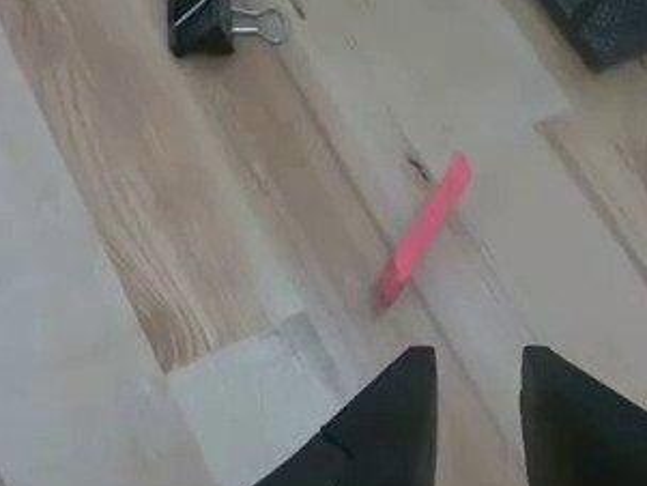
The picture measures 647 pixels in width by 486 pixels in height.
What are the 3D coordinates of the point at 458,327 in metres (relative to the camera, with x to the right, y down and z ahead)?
(0.043, 0.027, 0.215)

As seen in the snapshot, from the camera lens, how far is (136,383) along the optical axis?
0.194 m

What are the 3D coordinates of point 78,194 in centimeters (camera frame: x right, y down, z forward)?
(-7.0, -1.4, 21.3)

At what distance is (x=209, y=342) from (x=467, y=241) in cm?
8.9

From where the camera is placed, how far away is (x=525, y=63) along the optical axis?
0.265 m

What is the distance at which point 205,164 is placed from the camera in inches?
8.83

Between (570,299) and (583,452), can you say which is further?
(570,299)

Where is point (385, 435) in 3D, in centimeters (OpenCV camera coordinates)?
(0.7, 2.0, 7.3)

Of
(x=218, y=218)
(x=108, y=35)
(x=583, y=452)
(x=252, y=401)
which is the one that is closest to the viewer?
(x=583, y=452)

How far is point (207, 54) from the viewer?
24.1 cm

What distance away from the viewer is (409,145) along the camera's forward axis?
0.240 meters

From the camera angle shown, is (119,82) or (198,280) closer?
(198,280)

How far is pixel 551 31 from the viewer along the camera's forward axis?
0.901 feet

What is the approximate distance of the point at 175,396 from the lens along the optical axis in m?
0.193

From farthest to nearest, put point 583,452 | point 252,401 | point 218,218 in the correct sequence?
point 218,218
point 252,401
point 583,452

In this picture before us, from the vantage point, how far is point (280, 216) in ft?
0.725

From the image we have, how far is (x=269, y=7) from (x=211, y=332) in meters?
0.122

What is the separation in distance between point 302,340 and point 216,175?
0.059 meters

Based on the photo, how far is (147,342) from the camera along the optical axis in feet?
0.651

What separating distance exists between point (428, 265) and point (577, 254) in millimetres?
55

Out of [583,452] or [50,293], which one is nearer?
[583,452]
